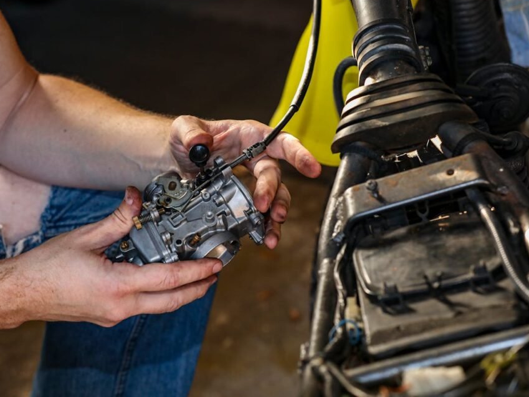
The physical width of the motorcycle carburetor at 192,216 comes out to 10.0 centimetres.
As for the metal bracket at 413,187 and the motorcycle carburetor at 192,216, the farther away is the motorcycle carburetor.
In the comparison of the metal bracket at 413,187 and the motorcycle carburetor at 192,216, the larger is the motorcycle carburetor.
